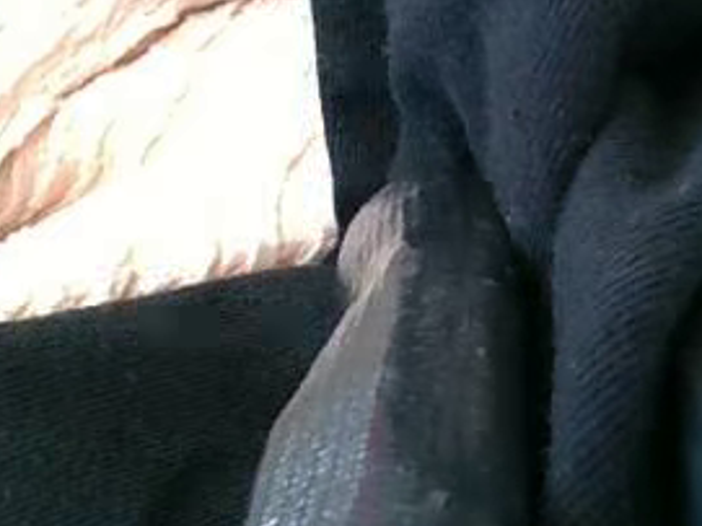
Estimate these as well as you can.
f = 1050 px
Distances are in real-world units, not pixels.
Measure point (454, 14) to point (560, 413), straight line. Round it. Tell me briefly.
They're about 3 cm apart.
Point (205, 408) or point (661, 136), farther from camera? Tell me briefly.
That's point (205, 408).
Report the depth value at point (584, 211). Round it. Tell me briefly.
Close to 6 cm.
